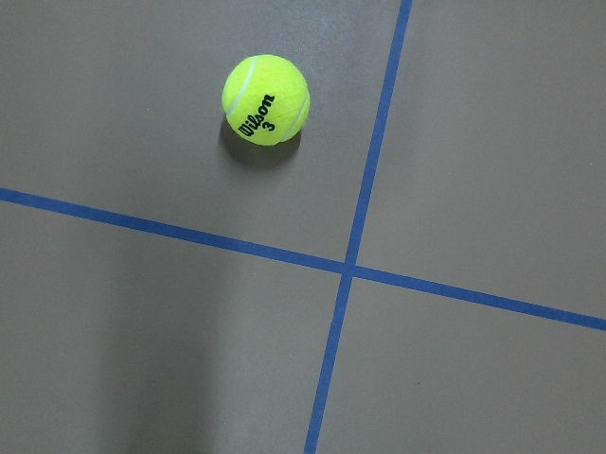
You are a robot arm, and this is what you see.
pixel (167, 284) depth (inches): 14.4
pixel (538, 322) depth from viewpoint (inches): 15.4
sensor-to-pixel (465, 273) distance (inches): 15.3
